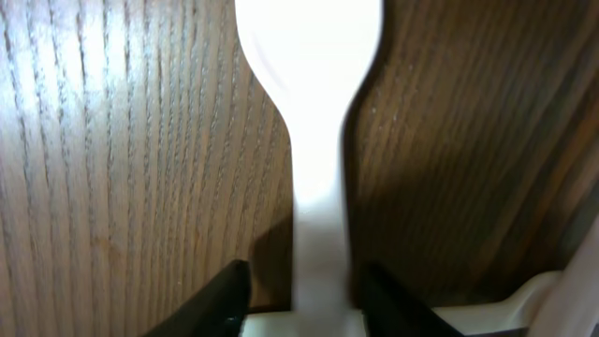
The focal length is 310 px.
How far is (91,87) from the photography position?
79 millimetres

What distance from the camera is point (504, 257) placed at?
110mm

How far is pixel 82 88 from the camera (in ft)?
0.258

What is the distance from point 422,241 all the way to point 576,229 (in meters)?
0.056

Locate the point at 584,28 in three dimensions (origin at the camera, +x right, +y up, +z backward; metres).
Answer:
(0.075, 0.037, -0.080)

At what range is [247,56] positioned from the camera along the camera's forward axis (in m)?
0.074

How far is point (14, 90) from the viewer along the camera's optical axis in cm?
7.8

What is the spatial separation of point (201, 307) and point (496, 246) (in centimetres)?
10.0

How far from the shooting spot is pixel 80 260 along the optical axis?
99 mm

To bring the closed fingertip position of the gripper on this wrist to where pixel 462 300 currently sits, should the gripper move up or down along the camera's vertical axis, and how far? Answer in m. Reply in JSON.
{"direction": "down", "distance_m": 0.017}

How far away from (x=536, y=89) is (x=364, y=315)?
8.2 cm

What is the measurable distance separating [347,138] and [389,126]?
0.041 feet

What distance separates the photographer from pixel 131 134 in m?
0.085

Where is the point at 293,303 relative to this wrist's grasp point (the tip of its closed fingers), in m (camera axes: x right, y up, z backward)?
(-0.002, -0.015, -0.015)

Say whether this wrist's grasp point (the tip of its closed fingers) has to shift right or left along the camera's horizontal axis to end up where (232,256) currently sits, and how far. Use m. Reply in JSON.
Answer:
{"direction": "left", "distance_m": 0.022}

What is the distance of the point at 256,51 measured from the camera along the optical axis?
0.243ft

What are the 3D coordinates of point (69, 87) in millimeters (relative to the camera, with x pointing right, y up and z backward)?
(-61, 21, -79)

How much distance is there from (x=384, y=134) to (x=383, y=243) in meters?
0.039

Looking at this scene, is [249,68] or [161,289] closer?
[249,68]

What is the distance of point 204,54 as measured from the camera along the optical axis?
7.8 centimetres

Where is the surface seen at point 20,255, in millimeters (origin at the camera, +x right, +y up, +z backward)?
(-91, -28, -97)

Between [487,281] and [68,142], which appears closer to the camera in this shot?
[68,142]

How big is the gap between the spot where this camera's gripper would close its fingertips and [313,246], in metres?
0.012

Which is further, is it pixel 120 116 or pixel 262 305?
pixel 262 305

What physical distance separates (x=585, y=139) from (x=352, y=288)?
8.7 cm
